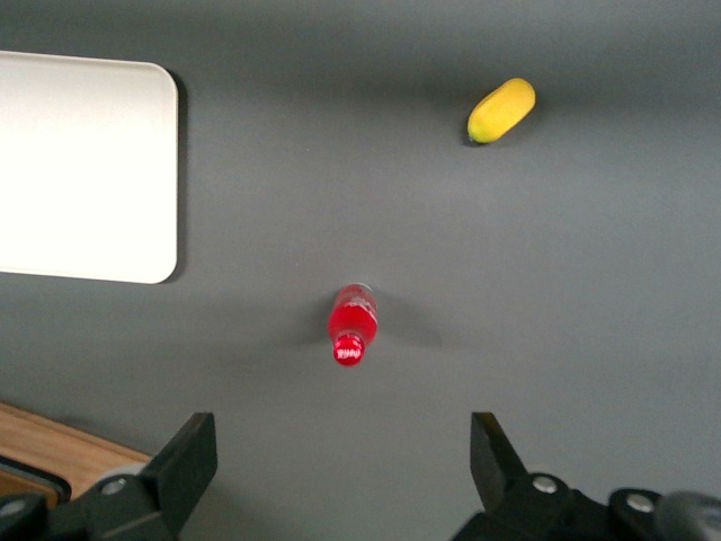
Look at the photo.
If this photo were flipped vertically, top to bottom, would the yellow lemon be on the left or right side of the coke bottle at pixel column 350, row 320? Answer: right
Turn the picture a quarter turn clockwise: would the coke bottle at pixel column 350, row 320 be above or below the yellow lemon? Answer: above
